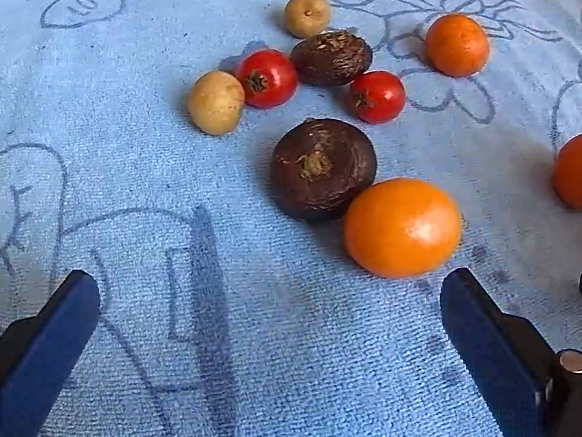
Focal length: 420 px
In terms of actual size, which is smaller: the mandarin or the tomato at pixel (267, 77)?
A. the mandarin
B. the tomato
B
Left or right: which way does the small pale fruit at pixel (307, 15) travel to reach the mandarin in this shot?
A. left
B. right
B
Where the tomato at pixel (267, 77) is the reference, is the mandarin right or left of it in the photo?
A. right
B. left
A
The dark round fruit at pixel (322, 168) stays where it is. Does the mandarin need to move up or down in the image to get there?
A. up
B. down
B
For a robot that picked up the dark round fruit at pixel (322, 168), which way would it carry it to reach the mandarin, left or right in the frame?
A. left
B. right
B
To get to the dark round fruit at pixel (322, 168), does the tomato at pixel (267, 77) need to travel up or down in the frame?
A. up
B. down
B
